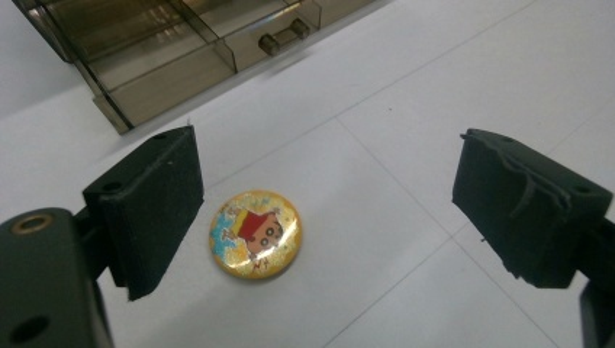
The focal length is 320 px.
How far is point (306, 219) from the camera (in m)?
0.157
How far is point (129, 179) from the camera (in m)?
0.067
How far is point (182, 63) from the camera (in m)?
0.169
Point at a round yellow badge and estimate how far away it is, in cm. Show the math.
Pixel: (254, 234)
Edges: (211, 234), (300, 234)
Size in the image = 300 − 211 = 89 px
Real size ≈ 4.2 cm
Depth = focal length × real size / size in the image = 320 × 4.2 / 89 = 15.1 cm
